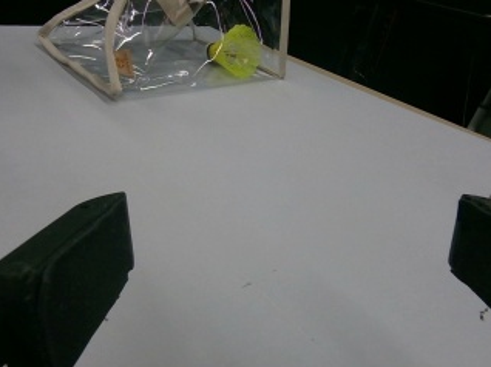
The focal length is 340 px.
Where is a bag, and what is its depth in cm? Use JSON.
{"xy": [141, 45], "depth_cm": 40.6}
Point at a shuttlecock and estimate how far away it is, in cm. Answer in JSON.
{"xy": [233, 51], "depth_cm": 45.7}
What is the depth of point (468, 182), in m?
0.31
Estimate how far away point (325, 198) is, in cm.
25.3
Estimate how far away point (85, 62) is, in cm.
39.3
